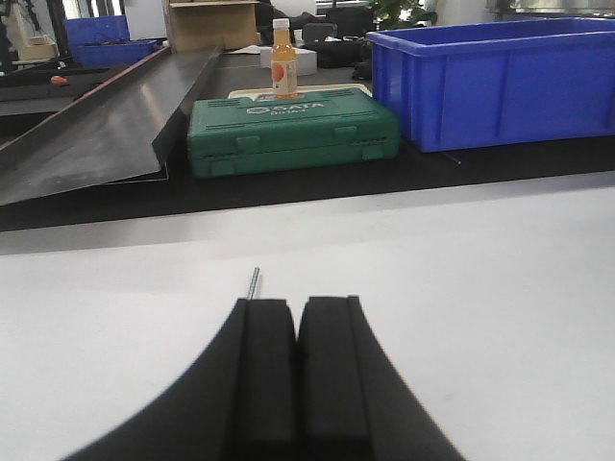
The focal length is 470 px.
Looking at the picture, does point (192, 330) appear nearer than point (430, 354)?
No

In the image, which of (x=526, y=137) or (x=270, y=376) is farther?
(x=526, y=137)

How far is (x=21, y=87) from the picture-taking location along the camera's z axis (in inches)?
91.70

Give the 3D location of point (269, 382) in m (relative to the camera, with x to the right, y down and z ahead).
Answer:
(-0.005, 0.031, 0.086)

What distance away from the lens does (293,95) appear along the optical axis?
1183 mm

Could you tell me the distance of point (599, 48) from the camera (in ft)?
2.419

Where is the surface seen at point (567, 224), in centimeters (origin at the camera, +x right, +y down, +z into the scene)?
(34.9, 2.0, 62.2)

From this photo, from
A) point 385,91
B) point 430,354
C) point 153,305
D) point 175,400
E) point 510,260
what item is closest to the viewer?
point 175,400

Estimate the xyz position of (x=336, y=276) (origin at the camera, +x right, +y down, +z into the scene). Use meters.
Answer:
(0.044, 0.076, 0.539)

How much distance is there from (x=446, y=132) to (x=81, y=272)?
579mm

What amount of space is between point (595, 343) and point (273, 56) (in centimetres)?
93.9

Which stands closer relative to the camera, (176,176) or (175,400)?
(175,400)

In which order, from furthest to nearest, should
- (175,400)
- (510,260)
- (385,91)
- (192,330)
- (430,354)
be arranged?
(385,91), (510,260), (192,330), (430,354), (175,400)

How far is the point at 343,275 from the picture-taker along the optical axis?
1.772 ft

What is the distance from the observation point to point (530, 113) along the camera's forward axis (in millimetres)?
778

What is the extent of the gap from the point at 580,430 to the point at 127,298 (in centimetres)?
43.3

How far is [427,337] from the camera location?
17.15 inches

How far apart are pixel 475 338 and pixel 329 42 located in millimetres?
1507

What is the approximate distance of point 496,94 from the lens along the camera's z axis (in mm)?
758

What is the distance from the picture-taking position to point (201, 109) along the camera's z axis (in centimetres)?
86.1

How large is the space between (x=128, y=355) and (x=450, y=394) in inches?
11.08

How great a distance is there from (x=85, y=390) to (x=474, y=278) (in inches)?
15.64

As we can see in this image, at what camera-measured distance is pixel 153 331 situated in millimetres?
467
